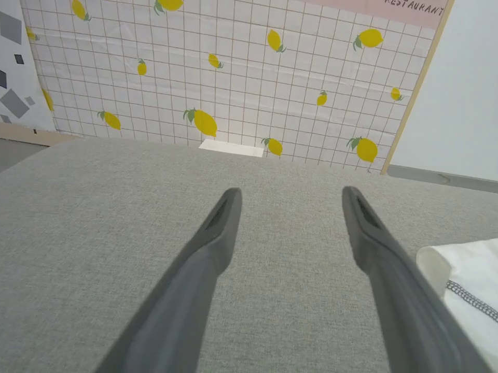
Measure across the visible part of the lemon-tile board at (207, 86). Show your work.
Actual span ≈ 124.9 cm
Edge pixels: (44, 86), (414, 86)
Apparent span = 414 - 44 = 370 px
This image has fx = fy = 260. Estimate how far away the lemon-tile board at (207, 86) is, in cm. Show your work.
Distance = focal length · actual span / apparent span = 260 · 124.9 / 370 = 87.8 cm
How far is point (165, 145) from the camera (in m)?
0.417
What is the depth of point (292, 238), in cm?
26.6
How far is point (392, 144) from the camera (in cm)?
91.2
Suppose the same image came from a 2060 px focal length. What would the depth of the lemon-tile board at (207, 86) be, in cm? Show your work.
Distance = focal length · actual span / apparent span = 2060 · 124.9 / 370 = 695.4 cm
